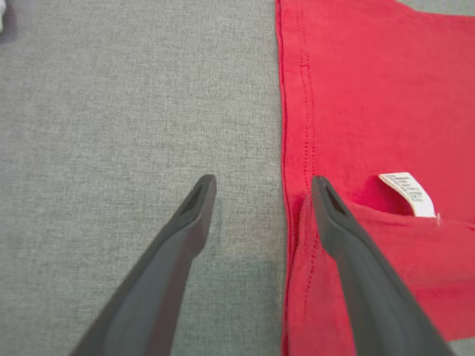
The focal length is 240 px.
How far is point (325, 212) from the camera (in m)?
0.086
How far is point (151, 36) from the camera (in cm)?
16.1
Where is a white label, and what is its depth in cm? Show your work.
Position in the image: (407, 194)
Opposite edges: (392, 173), (433, 217)
Size in pixels = √((433 − 392)² + (217 − 173)²) = 60 px
True size ≈ 3.3 cm
Distance = focal length × true size / size in pixels = 240 × 3.3 / 60 = 13.2 cm
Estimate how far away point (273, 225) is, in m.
0.132
